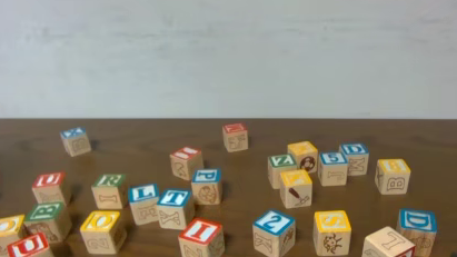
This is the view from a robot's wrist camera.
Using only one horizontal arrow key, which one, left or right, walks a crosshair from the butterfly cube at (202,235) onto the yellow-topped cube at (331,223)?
Right
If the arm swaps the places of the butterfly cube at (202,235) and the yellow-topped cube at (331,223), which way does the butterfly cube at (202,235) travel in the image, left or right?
Right
